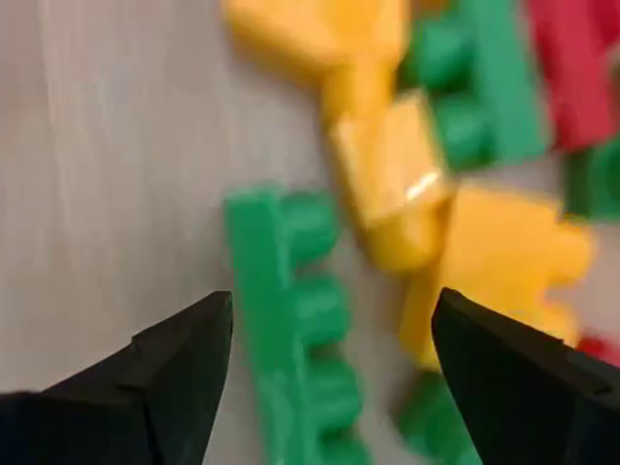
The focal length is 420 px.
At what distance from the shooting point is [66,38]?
17.7cm

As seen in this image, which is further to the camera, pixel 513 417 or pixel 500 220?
pixel 500 220

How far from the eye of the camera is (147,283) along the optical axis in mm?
178

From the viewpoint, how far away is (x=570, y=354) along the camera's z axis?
73 mm

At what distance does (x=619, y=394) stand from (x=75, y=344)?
187mm

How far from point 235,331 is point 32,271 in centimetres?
9.1

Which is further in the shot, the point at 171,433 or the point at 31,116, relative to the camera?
the point at 31,116

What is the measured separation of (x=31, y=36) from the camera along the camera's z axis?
0.176 m

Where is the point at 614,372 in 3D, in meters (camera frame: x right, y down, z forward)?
(0.048, 0.022, 0.066)

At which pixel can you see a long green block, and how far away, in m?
(296, 337), 0.153 m

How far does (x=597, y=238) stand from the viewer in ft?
0.631

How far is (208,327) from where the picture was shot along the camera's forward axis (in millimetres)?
82

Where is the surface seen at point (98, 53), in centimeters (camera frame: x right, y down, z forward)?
(-9.2, -7.8, 17.8)

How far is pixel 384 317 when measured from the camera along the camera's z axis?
18.5 cm

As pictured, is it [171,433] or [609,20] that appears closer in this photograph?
[171,433]

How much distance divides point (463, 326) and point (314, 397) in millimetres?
84

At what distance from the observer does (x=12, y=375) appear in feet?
0.569
